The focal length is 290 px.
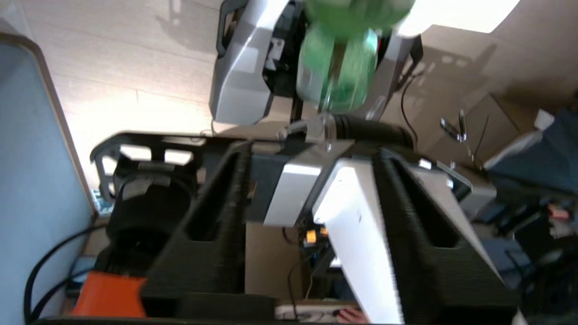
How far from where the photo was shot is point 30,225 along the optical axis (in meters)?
1.04

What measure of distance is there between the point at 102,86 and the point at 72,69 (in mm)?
98

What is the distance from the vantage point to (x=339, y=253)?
429mm

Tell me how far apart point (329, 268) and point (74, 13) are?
983mm

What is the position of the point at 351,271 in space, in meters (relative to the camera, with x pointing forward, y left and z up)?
(0.401, -0.083, -0.144)

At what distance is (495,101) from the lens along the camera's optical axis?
3.932ft

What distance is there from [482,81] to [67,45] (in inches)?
58.61

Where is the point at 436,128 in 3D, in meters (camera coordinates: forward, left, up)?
(1.385, -0.688, 0.174)

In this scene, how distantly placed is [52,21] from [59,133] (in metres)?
0.46

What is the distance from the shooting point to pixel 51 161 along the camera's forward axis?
1119mm

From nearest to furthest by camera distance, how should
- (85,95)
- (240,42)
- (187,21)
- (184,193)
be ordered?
(184,193) < (240,42) < (187,21) < (85,95)

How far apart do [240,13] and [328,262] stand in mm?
611

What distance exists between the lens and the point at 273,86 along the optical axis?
0.87 metres

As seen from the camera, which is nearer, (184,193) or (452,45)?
(184,193)

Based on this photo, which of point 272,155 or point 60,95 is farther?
point 60,95

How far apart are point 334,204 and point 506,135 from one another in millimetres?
1015

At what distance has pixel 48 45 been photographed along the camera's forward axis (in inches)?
35.90

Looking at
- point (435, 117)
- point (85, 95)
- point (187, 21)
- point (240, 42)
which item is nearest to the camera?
point (240, 42)

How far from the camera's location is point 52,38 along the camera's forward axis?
35.25 inches

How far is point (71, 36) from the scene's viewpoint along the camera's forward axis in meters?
0.90

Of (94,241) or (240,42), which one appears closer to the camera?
(240,42)

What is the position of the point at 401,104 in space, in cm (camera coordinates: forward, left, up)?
(123.4, -46.3, 25.8)

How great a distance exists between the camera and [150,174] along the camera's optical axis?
0.35m
